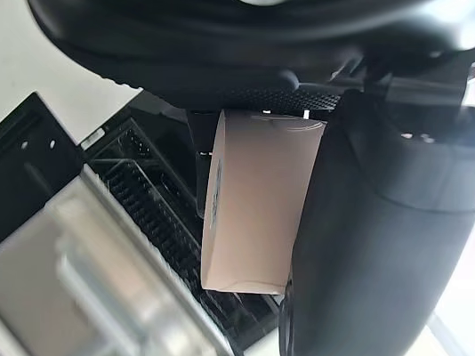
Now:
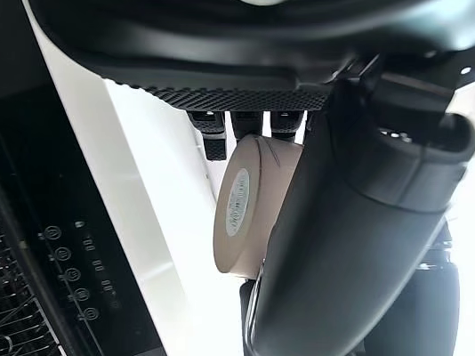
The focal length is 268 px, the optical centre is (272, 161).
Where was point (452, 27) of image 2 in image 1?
on the gripper
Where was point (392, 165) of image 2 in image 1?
on the gripper
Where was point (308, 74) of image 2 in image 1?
on the gripper
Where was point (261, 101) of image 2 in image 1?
on the gripper
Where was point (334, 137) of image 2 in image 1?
on the gripper
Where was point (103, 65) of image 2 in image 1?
on the gripper
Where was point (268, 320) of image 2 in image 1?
on the gripper
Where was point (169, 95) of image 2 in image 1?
on the gripper
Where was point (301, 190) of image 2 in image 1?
on the gripper
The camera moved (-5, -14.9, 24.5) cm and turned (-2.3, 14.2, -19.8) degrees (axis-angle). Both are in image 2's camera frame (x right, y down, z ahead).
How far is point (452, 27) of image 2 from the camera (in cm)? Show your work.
In image 1: it moves with the camera, so can't triangulate
Estimated depth ≈ 4.9 cm
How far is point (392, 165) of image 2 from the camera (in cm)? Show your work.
In image 1: it moves with the camera, so can't triangulate
Estimated depth ≈ 5.4 cm
